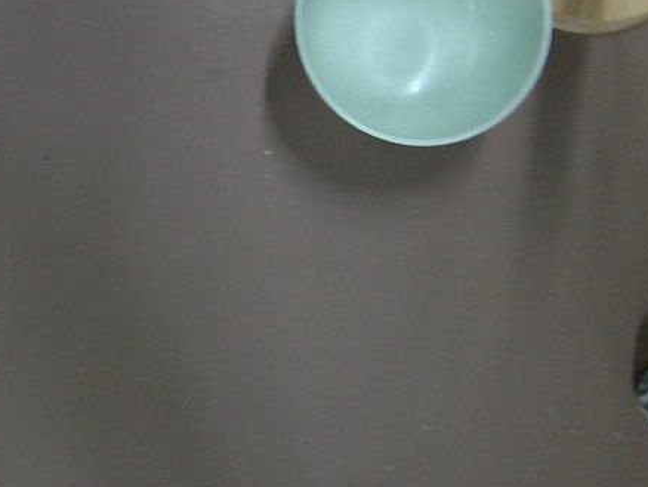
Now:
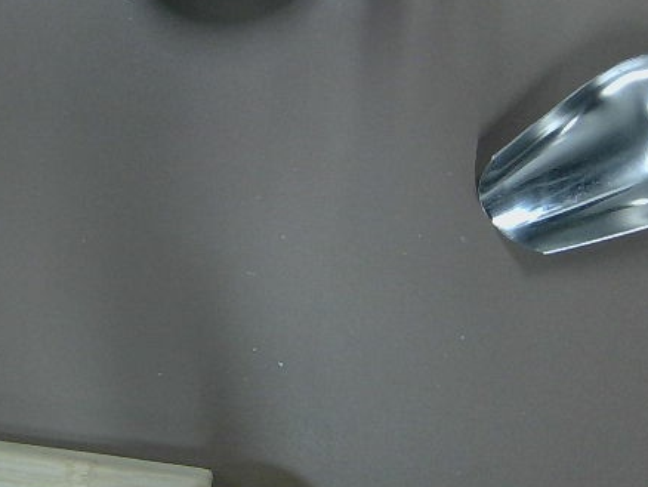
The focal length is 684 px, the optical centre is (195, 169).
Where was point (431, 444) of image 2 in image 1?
out of view
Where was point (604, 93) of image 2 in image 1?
out of view
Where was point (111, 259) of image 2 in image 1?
[235, 447]
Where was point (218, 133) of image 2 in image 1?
[359, 311]
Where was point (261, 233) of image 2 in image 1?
[402, 423]
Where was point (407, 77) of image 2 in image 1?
[567, 259]
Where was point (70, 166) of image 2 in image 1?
[192, 339]
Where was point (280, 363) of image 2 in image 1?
out of view
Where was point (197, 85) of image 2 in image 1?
[338, 255]
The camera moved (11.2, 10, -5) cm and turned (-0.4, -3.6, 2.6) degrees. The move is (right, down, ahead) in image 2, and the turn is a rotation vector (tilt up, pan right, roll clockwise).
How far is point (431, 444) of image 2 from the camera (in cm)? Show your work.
In image 1: out of view, so can't triangulate
Depth by eye ≈ 43.9 cm
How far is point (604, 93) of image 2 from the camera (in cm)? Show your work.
In image 1: out of view, so can't triangulate
Depth by eye ≈ 40.9 cm
